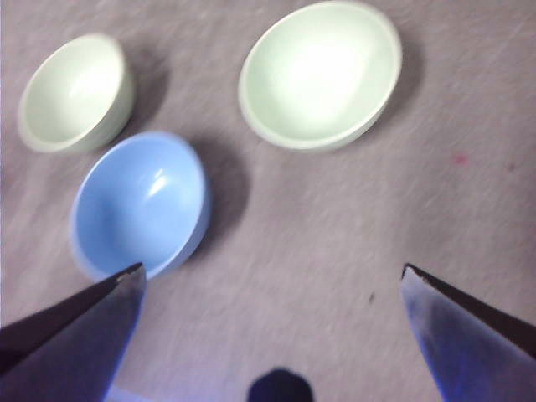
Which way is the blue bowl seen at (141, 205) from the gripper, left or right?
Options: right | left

left

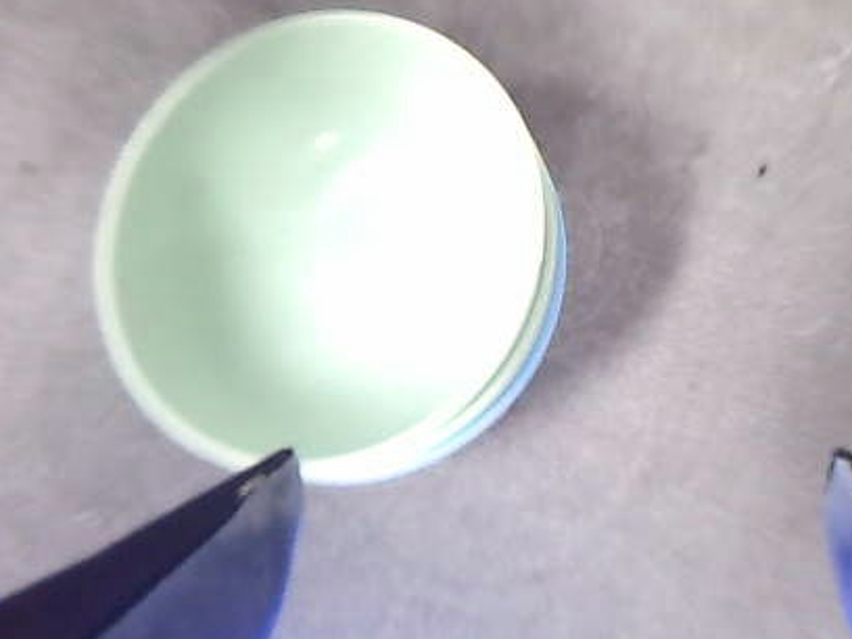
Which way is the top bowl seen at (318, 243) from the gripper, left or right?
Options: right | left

left

